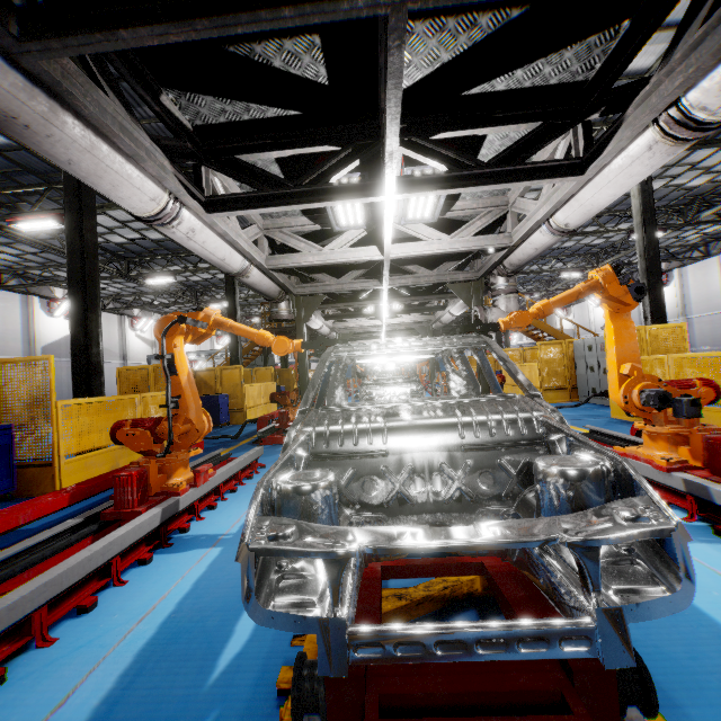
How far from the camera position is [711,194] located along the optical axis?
1789 cm

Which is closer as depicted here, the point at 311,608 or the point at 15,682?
the point at 311,608

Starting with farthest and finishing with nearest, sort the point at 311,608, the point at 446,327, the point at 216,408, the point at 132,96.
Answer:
the point at 446,327
the point at 216,408
the point at 132,96
the point at 311,608

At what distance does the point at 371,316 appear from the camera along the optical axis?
11.8 metres

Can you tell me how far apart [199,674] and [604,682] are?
1.96 m

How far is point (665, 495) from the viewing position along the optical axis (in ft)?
12.2

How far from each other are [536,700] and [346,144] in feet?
14.3

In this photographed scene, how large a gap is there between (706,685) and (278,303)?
7.52 meters

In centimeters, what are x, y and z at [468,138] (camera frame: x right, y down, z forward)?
(125, -257, 417)

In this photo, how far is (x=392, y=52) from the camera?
206cm

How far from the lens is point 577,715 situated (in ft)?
3.86

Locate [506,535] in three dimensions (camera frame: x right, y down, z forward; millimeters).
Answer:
(514, 617, 1270)

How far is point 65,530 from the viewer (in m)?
3.40

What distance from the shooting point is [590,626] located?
1.18m

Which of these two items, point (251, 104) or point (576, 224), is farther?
point (576, 224)

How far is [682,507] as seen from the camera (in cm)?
344

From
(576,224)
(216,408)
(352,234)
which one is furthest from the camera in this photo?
(216,408)

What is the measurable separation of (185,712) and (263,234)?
18.3 feet

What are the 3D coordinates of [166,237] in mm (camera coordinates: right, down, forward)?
(-9720, -6170, 18031)

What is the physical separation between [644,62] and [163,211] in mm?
12854

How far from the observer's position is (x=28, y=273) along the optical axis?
21.7 m

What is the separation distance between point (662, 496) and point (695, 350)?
32.7 m

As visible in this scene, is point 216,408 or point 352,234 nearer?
point 352,234
